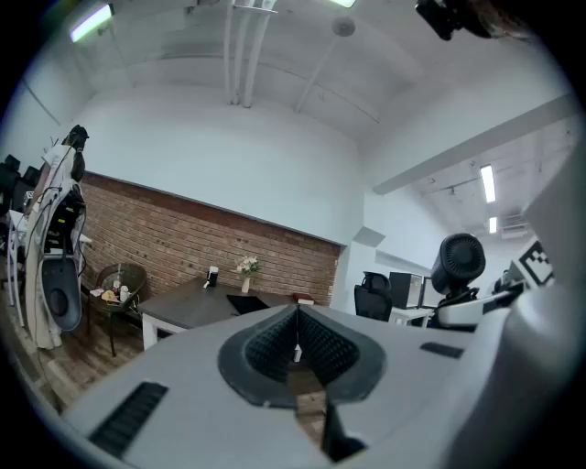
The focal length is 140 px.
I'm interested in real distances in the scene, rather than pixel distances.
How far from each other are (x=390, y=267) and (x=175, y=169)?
295.3 centimetres

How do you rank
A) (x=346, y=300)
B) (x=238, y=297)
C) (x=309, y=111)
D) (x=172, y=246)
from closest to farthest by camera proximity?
(x=238, y=297) → (x=172, y=246) → (x=346, y=300) → (x=309, y=111)

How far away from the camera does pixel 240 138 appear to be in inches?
50.35

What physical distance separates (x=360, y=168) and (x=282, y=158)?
1.158m

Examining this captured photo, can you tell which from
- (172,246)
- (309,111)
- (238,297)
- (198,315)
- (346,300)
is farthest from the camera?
(309,111)

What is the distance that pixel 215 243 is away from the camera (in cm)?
121.2

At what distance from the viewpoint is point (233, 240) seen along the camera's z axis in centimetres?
127.1

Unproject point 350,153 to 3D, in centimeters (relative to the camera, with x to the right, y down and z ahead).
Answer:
(82.8, -120.9, 178.3)

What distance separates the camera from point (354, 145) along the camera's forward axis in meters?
1.857

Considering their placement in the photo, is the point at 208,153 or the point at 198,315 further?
the point at 208,153

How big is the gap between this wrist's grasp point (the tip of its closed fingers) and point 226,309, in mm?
792

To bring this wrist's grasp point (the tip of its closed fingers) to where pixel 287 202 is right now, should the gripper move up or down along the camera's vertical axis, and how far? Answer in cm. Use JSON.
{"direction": "up", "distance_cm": 37.4}

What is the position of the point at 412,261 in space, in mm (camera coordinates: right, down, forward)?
(1961, 441, 1855)

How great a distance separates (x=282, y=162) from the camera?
4.586 feet

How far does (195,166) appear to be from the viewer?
1096 mm

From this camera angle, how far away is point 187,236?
3.694ft

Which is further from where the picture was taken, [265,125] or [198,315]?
[265,125]

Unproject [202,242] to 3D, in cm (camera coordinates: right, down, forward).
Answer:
(-87.0, 7.0, 117.2)

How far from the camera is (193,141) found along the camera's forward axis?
3.624ft

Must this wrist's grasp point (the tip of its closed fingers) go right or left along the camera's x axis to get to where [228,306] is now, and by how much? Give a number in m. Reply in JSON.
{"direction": "left", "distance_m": 0.406}

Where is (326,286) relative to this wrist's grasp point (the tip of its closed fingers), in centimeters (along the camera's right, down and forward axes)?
(36.5, 54.2, 141.0)

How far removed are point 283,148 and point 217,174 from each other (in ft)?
2.568

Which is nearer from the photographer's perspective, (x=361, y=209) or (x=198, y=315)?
(x=198, y=315)

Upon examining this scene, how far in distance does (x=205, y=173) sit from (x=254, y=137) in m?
0.677

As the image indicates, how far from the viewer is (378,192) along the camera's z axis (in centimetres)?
152.3

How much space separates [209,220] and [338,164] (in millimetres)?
1678

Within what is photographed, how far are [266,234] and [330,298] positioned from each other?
1039 mm
